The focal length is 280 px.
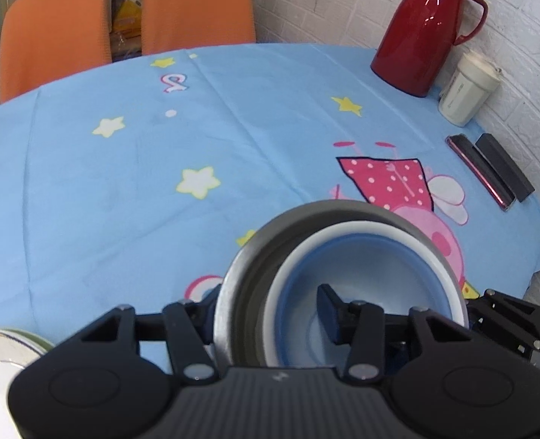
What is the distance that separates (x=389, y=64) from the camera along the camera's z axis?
453 millimetres

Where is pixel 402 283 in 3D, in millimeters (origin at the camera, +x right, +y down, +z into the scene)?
(75, 37, 144)

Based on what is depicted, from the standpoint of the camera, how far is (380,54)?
46.4 cm

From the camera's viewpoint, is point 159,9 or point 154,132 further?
point 159,9

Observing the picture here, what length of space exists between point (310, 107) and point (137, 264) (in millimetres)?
284

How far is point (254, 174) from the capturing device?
25.8 centimetres

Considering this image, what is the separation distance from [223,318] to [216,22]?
91.9 centimetres

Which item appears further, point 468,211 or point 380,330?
point 468,211

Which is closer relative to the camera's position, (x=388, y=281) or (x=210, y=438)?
(x=210, y=438)

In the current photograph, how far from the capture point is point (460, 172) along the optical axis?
1.144ft

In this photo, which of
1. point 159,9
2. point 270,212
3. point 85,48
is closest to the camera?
point 270,212

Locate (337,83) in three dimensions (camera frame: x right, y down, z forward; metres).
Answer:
(0.109, -0.225, 0.414)

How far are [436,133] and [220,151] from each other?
365mm

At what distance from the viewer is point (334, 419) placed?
4.5 centimetres

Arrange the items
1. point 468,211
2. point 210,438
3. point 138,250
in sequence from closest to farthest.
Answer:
point 210,438
point 138,250
point 468,211

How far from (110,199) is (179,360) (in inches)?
7.70

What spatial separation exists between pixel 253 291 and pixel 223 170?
160mm

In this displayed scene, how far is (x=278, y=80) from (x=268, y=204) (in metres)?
0.234

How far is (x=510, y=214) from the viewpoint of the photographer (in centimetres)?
32.9

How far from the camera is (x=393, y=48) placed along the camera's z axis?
432 mm

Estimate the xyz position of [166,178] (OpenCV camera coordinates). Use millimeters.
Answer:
(-92, -37, 237)

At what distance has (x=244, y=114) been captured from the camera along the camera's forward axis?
311 mm

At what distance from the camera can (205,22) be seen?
0.706m
